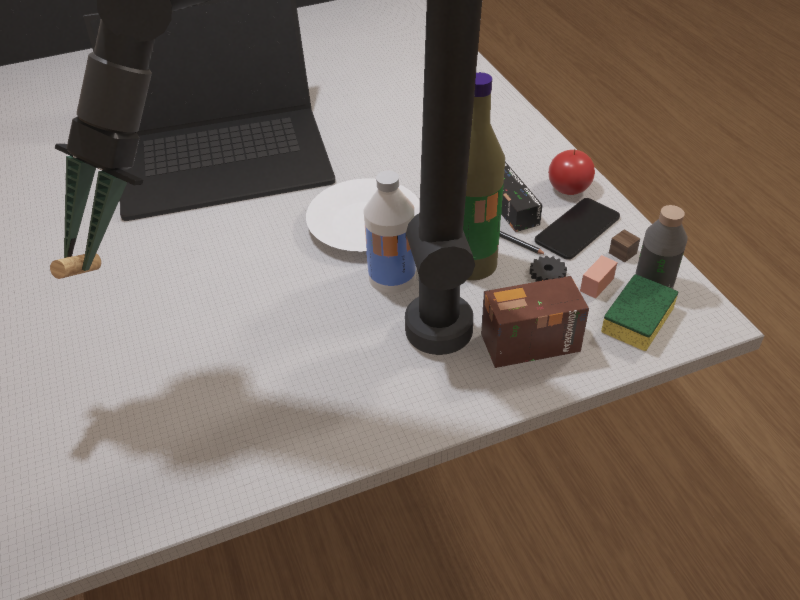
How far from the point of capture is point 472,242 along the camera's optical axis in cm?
110.1

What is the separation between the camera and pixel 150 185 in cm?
132.0

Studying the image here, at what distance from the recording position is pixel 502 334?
3.243 ft

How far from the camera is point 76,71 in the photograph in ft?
5.348

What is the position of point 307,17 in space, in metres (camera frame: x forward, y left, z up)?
(1.777, 0.207, 0.631)

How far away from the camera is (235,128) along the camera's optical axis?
1435mm

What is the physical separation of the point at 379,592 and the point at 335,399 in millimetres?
641

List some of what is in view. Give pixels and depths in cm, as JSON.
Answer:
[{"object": "block", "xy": [598, 276], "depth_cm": 110.3}, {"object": "box", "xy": [533, 321], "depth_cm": 98.4}]

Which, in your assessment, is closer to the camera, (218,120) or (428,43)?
(428,43)

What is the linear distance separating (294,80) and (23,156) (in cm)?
49.9

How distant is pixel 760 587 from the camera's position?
1.471m

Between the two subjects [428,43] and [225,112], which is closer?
[428,43]

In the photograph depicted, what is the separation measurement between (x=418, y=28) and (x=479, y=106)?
32.51 inches

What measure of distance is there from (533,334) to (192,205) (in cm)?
60.8

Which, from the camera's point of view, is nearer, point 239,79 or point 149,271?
point 149,271

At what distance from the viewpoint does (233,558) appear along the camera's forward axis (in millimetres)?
1542

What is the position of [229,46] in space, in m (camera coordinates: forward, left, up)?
(1.388, 0.297, 0.442)

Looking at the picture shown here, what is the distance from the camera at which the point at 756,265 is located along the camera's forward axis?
2.093m
